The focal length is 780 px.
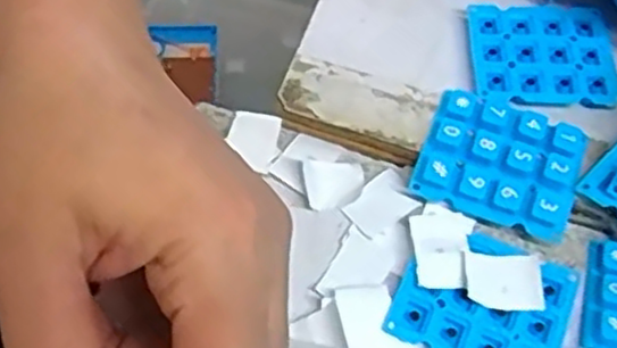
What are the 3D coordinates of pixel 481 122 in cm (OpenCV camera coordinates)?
(6.9, -2.1, 31.5)

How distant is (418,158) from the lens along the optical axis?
1.036ft

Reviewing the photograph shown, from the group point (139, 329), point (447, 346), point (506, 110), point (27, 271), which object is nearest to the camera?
point (27, 271)

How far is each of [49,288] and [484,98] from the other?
0.199m

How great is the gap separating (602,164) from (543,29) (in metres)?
0.067

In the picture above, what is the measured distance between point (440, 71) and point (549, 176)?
65mm

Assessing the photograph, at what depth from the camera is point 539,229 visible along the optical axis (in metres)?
0.301

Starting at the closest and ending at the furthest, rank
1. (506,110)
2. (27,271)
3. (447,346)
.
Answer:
1. (27,271)
2. (447,346)
3. (506,110)

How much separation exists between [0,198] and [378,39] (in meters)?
0.198

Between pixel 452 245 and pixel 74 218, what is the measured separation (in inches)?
6.28

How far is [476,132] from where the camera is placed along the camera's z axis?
1.027 ft

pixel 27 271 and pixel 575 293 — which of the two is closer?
pixel 27 271

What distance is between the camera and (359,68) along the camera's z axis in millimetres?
333

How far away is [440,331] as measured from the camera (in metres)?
0.289

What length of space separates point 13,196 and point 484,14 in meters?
0.229

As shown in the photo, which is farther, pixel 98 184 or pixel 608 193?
pixel 608 193

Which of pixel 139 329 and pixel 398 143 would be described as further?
pixel 398 143

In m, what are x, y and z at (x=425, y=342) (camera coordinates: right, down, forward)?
(0.042, 0.060, 0.287)

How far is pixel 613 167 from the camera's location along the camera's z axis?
0.305 meters

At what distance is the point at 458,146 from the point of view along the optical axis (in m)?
0.311

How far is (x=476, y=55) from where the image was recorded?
0.334 meters

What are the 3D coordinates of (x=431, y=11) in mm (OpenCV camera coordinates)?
(56, -74, 355)

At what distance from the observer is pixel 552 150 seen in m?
0.310
